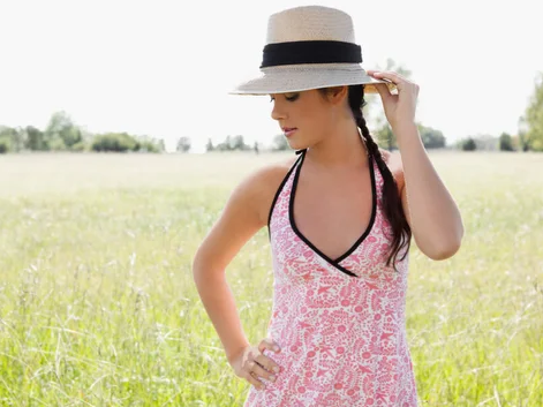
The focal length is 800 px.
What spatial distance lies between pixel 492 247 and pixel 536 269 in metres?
1.61

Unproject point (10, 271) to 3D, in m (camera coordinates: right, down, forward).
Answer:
(-2.34, 0.61, 7.18)

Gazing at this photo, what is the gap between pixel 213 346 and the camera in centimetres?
473

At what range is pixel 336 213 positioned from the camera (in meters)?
2.36

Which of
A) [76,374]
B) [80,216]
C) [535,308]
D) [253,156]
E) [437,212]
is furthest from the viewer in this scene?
[253,156]

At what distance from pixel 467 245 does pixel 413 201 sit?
8000 mm

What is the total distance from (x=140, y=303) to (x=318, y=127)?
2.72m

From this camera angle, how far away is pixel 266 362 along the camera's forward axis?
237 cm

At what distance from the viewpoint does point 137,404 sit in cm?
380

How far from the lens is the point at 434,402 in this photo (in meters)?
4.13

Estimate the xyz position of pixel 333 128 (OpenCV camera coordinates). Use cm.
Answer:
(19, -22, 242)

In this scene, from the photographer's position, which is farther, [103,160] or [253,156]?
[253,156]

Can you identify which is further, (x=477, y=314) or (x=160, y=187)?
(x=160, y=187)

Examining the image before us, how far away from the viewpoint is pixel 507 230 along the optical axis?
454 inches

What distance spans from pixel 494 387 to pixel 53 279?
3.14 m

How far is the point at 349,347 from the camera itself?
2.32 m

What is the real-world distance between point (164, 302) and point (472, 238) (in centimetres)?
589

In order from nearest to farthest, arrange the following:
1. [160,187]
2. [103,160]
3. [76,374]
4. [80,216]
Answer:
[76,374] < [80,216] < [160,187] < [103,160]

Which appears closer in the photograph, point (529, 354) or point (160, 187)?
point (529, 354)

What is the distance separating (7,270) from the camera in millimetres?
7318

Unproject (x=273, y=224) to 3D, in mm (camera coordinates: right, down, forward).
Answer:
(7, 62, 2409)

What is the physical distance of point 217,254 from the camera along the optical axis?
263 cm

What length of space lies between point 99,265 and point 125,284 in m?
1.20
